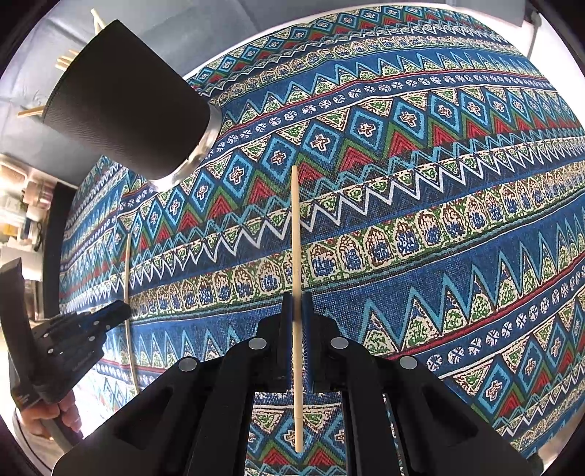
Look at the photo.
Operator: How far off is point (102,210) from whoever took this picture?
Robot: about 10.8 inches
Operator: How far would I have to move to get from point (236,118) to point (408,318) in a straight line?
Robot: about 8.9 inches
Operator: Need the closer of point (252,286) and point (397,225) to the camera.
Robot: point (397,225)
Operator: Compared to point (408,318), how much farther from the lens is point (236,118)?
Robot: about 3.2 inches
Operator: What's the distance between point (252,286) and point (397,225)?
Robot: about 4.2 inches
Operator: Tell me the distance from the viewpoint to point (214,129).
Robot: about 7.9 inches
